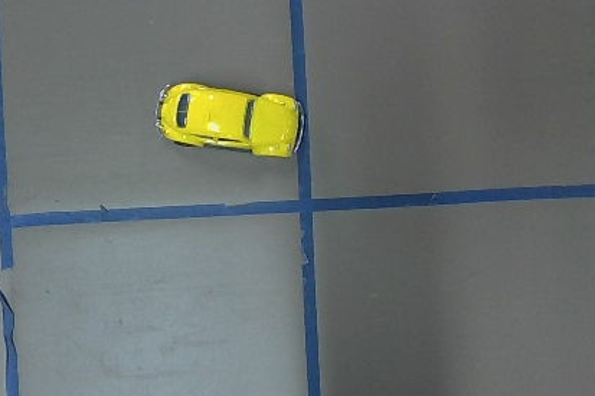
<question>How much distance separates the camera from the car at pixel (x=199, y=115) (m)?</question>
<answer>That's 0.497 m.</answer>
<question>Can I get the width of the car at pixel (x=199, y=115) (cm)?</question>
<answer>Looks like 4.4 cm.</answer>
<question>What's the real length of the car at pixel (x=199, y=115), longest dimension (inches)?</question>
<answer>About 4.4 in.</answer>
